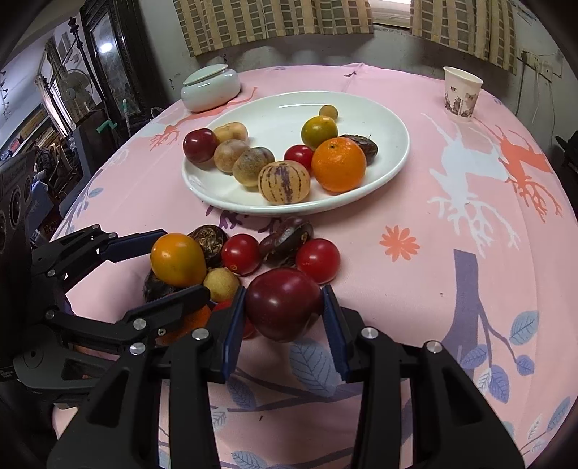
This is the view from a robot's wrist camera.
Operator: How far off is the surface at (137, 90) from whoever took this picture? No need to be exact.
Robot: Depth: 93 cm.
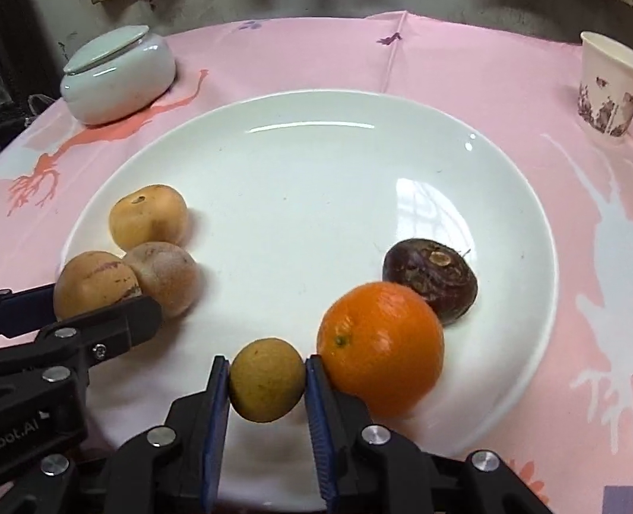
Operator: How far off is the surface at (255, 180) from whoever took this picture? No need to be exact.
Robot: Depth: 23 cm.
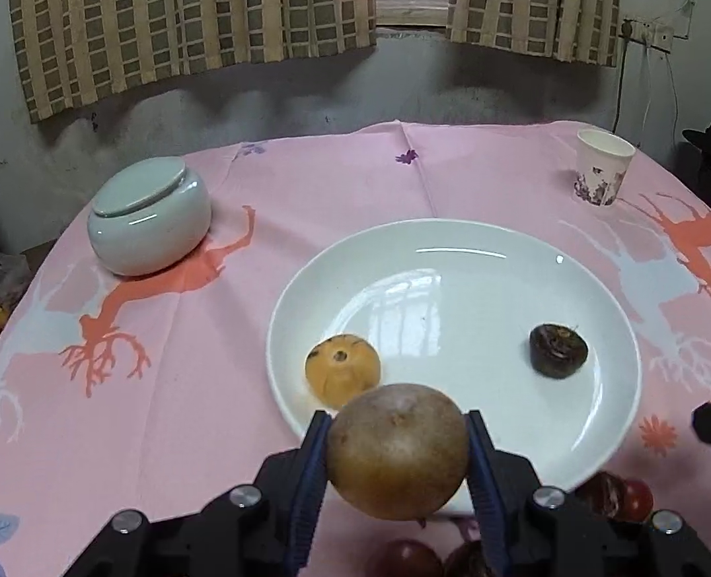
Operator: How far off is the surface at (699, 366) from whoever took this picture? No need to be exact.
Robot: Depth: 24 cm.
